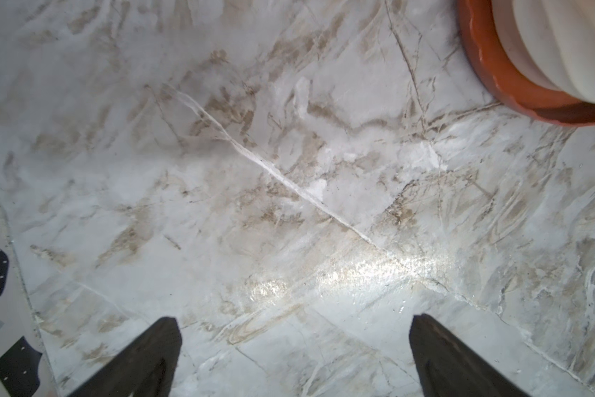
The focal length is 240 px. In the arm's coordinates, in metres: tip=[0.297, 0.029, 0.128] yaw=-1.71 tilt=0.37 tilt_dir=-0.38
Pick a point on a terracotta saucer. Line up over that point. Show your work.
Terracotta saucer: pixel (551, 106)
Going straight down, the gripper lands at: (284, 237)
Error right in the image ≈ 0.224 m
Error up in the image ≈ 0.106 m
Image right, in the arm's axes = (cos(yaw), sin(yaw)) = (cos(-1.71), sin(-1.71)) = (-0.139, -0.990)
Image up, in the arm's axes = (-sin(yaw), cos(yaw)) = (0.990, -0.139)
Move = error right × image right + error up × image up = 0.224 × (-0.139, -0.990) + 0.106 × (0.990, -0.139) = (0.074, -0.236) m
New position = tip + move = (0.297, 0.029) + (0.074, -0.236) = (0.371, -0.207) m
Distance to move = √(0.074² + (-0.236)²) = 0.247 m
Already lined up (within 0.02 m)? 0.247 ≥ 0.02, so no
